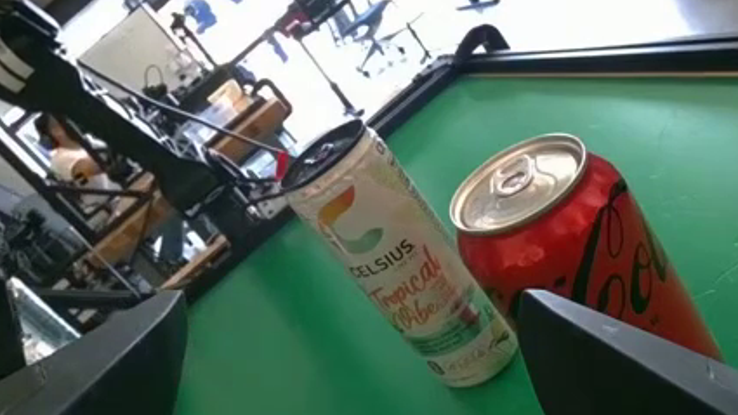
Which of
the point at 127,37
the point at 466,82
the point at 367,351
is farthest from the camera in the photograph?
the point at 127,37

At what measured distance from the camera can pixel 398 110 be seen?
790 millimetres

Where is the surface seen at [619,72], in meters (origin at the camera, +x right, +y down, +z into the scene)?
(0.221, -0.120, 0.530)

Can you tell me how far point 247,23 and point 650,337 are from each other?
383.0 cm

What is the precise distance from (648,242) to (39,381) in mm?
198

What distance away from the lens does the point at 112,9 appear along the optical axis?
357.6cm

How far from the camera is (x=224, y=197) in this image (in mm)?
740

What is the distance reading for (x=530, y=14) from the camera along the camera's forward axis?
11.122ft

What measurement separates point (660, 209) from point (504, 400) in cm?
15.5

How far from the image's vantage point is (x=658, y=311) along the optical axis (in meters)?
0.207

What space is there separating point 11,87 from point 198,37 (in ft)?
10.971

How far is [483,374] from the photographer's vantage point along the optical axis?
1.073 ft

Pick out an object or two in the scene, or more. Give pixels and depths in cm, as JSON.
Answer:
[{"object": "red can", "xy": [577, 254], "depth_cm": 19.6}, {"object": "white can", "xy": [395, 254], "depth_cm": 28.7}]

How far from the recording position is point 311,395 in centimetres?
42.3

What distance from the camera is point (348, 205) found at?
0.894 feet

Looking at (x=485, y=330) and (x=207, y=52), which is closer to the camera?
(x=485, y=330)

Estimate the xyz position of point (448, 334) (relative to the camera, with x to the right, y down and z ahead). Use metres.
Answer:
(0.043, 0.070, 0.313)

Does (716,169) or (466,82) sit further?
(466,82)
